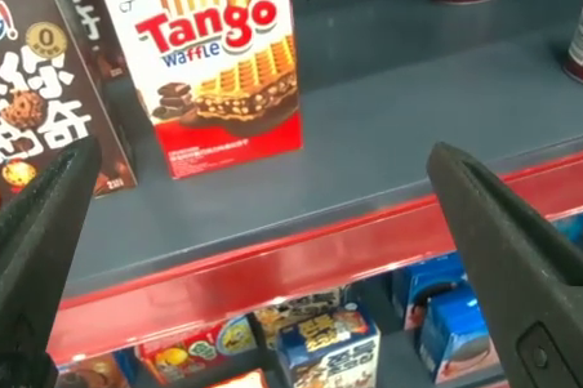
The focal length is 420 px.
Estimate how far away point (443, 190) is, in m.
0.115
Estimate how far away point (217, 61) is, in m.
0.252
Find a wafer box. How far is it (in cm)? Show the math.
Pixel: (200, 12)
Edges: (131, 71), (295, 43)
Size in the image = √((295 − 131)² + (71 − 43)²) = 166 px
Real size ≈ 9.8 cm
Distance from the camera = focal length × real size ÷ size in the image = 420 × 9.8 ÷ 166 = 24.8 cm
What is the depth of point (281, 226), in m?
0.258
